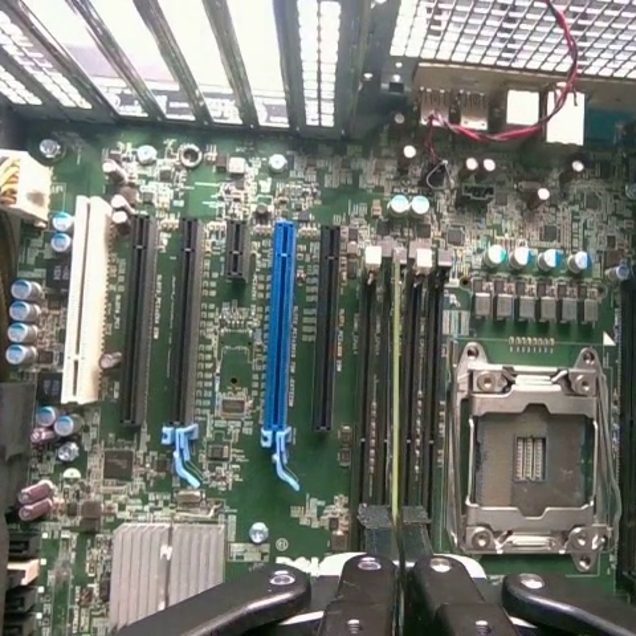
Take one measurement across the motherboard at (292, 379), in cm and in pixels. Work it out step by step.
Real size ≈ 26.5 cm
Endpoints: (36, 381), (620, 378)
Size in the image = √((620 − 36)² + (381 − 378)²) = 584 px
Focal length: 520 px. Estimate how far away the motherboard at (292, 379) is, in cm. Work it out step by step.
Depth = focal length × real size ÷ size in the image = 520 × 26.5 ÷ 584 = 23.6 cm
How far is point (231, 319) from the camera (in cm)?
23.5
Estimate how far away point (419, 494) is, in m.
0.235
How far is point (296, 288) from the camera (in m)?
0.238
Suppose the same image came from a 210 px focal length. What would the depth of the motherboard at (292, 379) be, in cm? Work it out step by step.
Depth = focal length × real size ÷ size in the image = 210 × 26.5 ÷ 584 = 9.5 cm
